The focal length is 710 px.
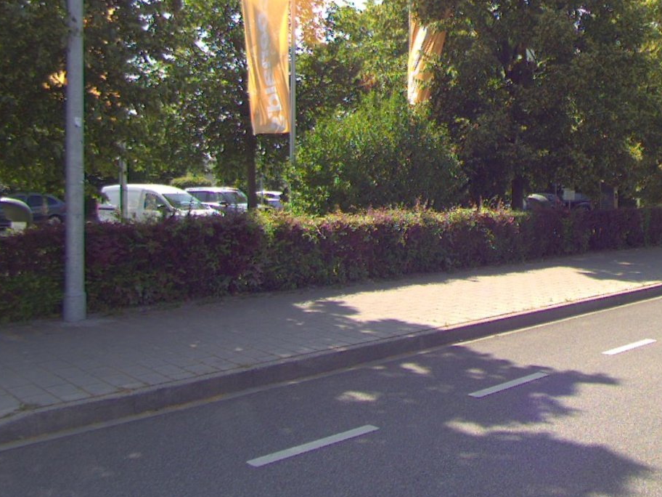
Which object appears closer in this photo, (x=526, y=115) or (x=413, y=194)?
(x=413, y=194)

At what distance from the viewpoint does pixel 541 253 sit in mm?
14039

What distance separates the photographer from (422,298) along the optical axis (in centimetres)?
913

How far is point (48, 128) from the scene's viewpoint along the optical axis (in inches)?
406

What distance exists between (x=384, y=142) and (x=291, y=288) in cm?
456

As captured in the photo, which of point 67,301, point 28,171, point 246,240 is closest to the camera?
point 67,301

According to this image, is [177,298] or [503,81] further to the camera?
[503,81]

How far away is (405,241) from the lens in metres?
11.5

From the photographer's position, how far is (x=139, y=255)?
8.69m

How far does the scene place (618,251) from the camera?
14789 millimetres

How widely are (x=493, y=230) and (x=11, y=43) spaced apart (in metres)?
8.22

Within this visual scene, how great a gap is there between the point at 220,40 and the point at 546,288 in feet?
44.3

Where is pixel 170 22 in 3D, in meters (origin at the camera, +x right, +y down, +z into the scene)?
(-2.05, -2.81, 9.38)

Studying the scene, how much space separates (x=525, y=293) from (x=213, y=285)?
13.3ft

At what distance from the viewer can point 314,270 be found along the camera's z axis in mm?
10394

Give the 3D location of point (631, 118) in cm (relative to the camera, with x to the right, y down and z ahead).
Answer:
(755, -310, 1701)

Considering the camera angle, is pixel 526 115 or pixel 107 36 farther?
pixel 526 115

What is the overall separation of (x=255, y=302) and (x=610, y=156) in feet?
42.7

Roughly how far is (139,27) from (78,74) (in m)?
1.63

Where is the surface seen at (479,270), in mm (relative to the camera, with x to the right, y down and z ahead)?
(2454, 352, 11652)

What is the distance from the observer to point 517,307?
8.40 meters

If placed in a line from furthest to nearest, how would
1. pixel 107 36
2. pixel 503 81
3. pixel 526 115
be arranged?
pixel 503 81 > pixel 526 115 > pixel 107 36

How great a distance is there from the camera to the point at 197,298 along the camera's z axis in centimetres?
904
